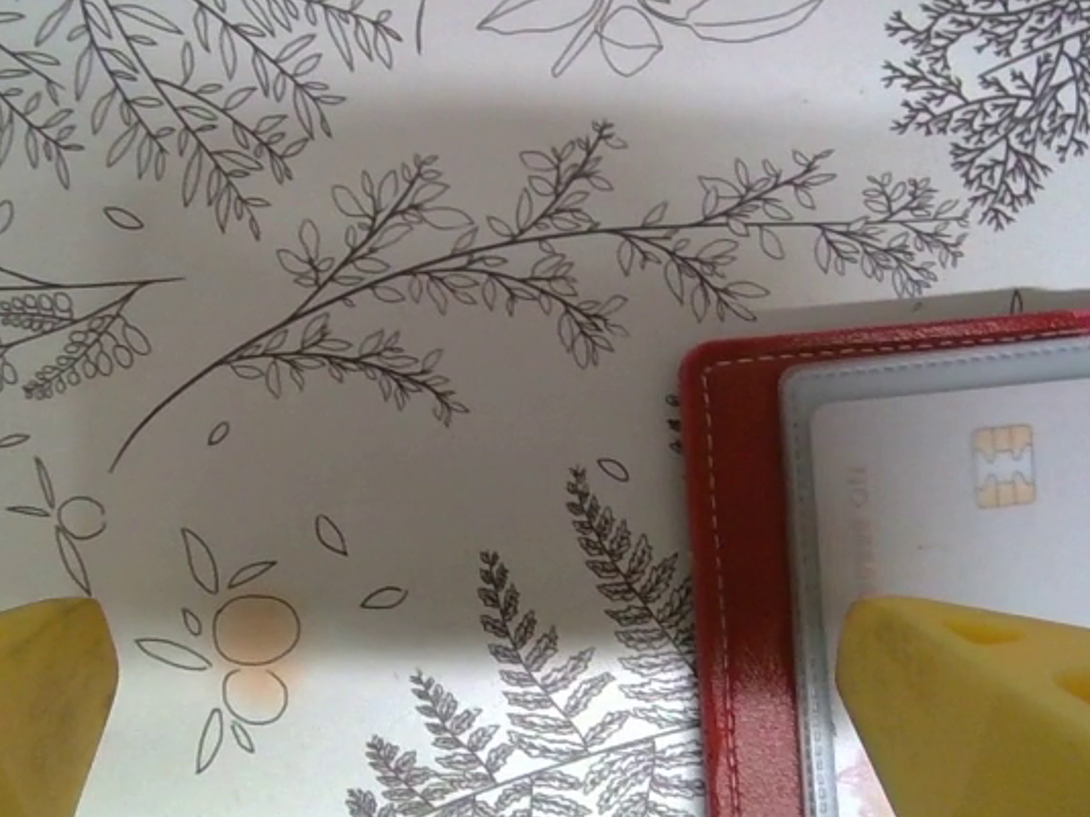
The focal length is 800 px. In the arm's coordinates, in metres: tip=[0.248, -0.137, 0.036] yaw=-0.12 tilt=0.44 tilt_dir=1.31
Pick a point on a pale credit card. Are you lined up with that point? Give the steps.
Pale credit card: at (988, 499)
Spot straight below the gripper: (494, 566)
Offset right in the picture: about 0.072 m
Offset up in the picture: about 0.009 m
Picture right, in the arm's axes = (cos(yaw), sin(yaw)) = (cos(-0.12), sin(-0.12)) = (0.993, -0.120)
Picture up, in the arm's axes = (-sin(yaw), cos(yaw)) = (0.120, 0.993)
Move = offset right * picture right + offset up * picture up = 0.072 * (0.993, -0.120) + 0.009 * (0.120, 0.993) = (0.073, 0.000) m
New position = tip + move = (0.248, -0.137) + (0.073, 0.000) = (0.321, -0.137) m
Distance to move = sqrt(0.073^2 + 0.000^2) = 0.073 m
Lined up (within 0.02 m)? 0.073 >= 0.02, so no
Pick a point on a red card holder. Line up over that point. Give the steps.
Red card holder: at (731, 376)
Spot straight below the gripper: (494, 566)
Offset right in the picture: about 0.035 m
Offset up in the picture: about 0.028 m
Picture right, in the arm's axes = (cos(yaw), sin(yaw)) = (cos(-0.12), sin(-0.12)) = (0.993, -0.120)
Picture up, in the arm's axes = (-sin(yaw), cos(yaw)) = (0.120, 0.993)
Move = offset right * picture right + offset up * picture up = 0.035 * (0.993, -0.120) + 0.028 * (0.120, 0.993) = (0.038, 0.024) m
New position = tip + move = (0.248, -0.137) + (0.038, 0.024) = (0.286, -0.113) m
Distance to move = sqrt(0.038^2 + 0.024^2) = 0.045 m
Lined up before moving (within 0.02 m)? 0.045 >= 0.02, so no
